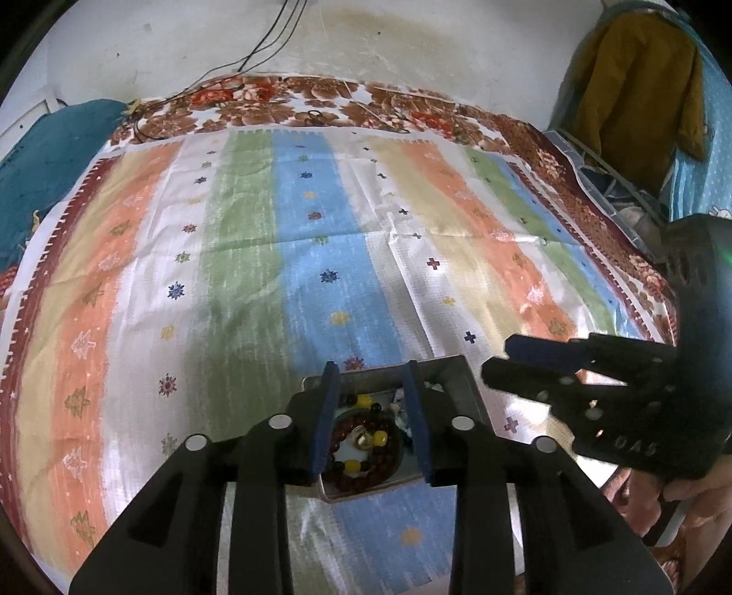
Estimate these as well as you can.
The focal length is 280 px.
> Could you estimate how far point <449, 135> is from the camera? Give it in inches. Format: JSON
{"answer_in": 28.8}
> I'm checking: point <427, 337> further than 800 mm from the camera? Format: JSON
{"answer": false}
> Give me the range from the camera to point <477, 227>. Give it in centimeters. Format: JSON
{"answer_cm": 47.1}
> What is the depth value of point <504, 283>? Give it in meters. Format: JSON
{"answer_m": 0.400}
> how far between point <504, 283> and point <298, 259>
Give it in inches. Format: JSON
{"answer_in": 12.0}
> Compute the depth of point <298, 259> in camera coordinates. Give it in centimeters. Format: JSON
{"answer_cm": 33.8}
